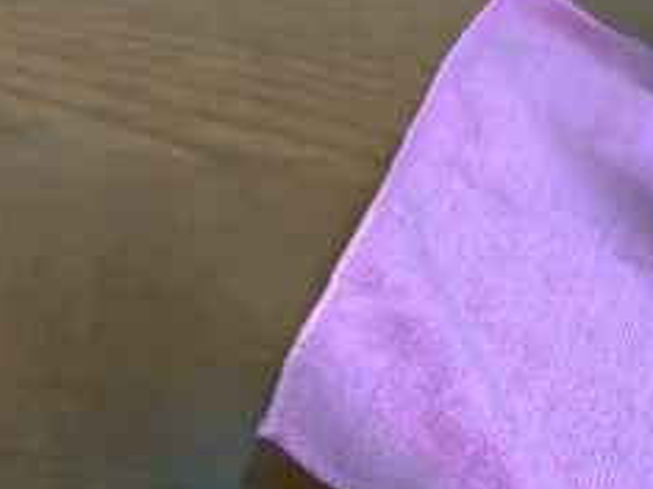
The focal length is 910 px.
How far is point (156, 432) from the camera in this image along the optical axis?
0.814 ft

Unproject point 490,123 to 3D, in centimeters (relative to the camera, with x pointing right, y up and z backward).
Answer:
(6.7, 5.0, -37.3)

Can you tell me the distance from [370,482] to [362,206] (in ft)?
0.347

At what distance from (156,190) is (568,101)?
0.633 ft

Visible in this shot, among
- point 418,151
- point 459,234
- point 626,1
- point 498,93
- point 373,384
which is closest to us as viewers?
point 373,384

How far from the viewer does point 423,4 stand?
42.2cm

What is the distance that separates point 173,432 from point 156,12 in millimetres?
192

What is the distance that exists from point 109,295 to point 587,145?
0.697 ft

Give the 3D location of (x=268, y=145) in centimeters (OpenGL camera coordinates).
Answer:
(-2.2, 3.7, -33.3)

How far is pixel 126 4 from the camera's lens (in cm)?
36.7

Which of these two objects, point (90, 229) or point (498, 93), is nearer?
point (90, 229)

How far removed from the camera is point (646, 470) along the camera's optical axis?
0.918 ft

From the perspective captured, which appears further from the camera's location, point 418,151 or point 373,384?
point 418,151

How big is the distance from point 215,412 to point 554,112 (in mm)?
212

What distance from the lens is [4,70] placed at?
12.74 inches

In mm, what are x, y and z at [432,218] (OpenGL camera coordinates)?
(38, 10, -327)

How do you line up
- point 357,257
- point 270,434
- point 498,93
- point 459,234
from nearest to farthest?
point 270,434
point 357,257
point 459,234
point 498,93

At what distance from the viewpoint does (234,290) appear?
28.6 centimetres

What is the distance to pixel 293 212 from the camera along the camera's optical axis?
314 mm

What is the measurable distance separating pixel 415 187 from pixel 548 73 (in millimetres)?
112

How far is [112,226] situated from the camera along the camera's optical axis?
0.290 meters

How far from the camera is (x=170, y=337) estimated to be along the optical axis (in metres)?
0.268
